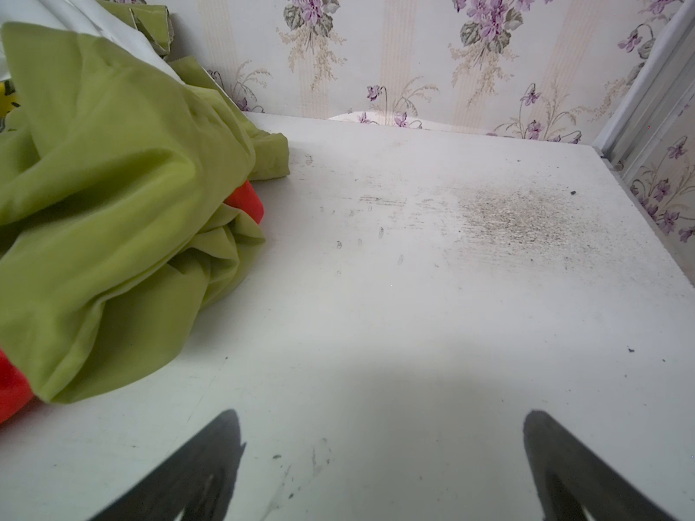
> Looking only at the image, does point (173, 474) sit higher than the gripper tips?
No
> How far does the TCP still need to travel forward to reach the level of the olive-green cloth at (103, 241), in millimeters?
47mm
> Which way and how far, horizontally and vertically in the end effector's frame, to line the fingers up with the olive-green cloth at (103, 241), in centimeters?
Left 10.9cm, up 4.0cm
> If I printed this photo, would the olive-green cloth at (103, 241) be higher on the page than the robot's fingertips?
Yes
